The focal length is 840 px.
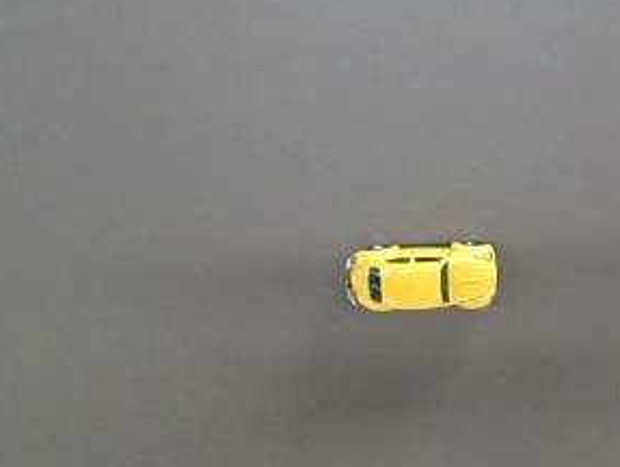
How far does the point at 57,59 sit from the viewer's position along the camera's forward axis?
630mm

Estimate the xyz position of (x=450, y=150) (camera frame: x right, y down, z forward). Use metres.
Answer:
(0.102, -0.060, 0.598)

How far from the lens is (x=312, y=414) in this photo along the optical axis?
658 millimetres

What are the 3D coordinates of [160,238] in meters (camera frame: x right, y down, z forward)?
(-0.108, 0.004, 0.647)

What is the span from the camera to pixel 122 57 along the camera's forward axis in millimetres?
622

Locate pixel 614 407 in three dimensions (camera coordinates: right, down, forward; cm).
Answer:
(23.4, 13.5, 61.8)

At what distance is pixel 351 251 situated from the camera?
24.66 inches

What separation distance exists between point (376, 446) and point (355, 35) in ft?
1.027

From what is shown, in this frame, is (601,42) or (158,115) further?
(158,115)

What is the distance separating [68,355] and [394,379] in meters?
0.251

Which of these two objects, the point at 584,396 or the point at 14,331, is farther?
the point at 14,331

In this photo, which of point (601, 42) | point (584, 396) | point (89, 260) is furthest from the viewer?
point (89, 260)

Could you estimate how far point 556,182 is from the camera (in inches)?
23.22

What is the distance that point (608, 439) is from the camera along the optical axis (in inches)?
24.56

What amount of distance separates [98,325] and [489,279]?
300 millimetres

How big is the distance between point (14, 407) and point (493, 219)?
40.1cm

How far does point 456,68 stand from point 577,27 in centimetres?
8.9

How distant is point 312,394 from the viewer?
65.5 cm

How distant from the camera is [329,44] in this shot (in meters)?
0.596

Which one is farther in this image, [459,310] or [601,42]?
[459,310]

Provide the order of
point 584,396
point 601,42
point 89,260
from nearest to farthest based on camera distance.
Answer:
point 601,42 < point 584,396 < point 89,260

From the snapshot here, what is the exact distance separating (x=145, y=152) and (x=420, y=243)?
210 millimetres

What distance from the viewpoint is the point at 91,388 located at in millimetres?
681
